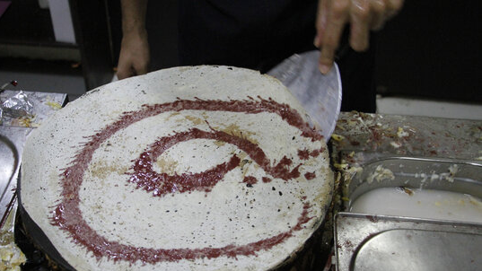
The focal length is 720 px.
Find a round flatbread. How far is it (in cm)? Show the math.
Pixel: (177, 179)
Opposite edges: (21, 193), (328, 169)
Apparent size = sqrt((328 - 21)**2 + (193 - 169)**2) = 308 px
True size ~ 38.9 cm
Depth = focal length * true size / apparent size = 720 * 38.9 / 308 = 90.9 cm
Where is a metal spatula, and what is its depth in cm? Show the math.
Pixel: (312, 89)
Opposite edges: (291, 56), (334, 128)
Apparent size = sqrt((334 - 291)**2 + (128 - 56)**2) = 84 px
True size ~ 11.5 cm
Depth = focal length * true size / apparent size = 720 * 11.5 / 84 = 98.6 cm
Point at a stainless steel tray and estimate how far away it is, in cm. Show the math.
Pixel: (418, 181)
Opposite edges: (345, 185), (481, 190)
Apparent size = sqrt((481 - 345)**2 + (190 - 185)**2) = 136 px
True size ~ 19.2 cm
Depth = focal length * true size / apparent size = 720 * 19.2 / 136 = 101.6 cm
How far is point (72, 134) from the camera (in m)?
0.968
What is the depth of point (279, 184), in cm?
90.7
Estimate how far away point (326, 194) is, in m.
0.881
